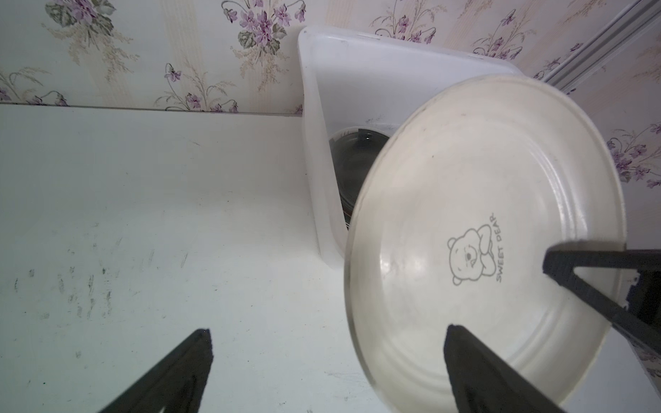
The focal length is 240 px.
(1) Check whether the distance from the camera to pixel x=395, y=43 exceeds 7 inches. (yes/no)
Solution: yes
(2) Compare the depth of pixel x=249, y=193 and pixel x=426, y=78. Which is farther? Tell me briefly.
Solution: Comparing pixel x=426, y=78 and pixel x=249, y=193, the more distant object is pixel x=426, y=78.
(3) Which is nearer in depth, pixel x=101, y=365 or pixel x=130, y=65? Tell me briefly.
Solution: Looking at pixel x=101, y=365 and pixel x=130, y=65, what sits nearer the lens is pixel x=101, y=365.
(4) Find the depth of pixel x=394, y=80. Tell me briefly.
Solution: Pixel x=394, y=80 has a depth from the camera of 16.1 inches.
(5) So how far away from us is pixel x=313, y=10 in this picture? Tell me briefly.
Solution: The estimated depth of pixel x=313, y=10 from the camera is 13.8 inches.
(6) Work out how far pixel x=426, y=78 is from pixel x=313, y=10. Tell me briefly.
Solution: Pixel x=313, y=10 lies at a distance from pixel x=426, y=78 of about 8.4 inches.
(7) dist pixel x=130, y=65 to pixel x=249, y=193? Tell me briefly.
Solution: The distance separating pixel x=130, y=65 and pixel x=249, y=193 is roughly 9.4 inches.
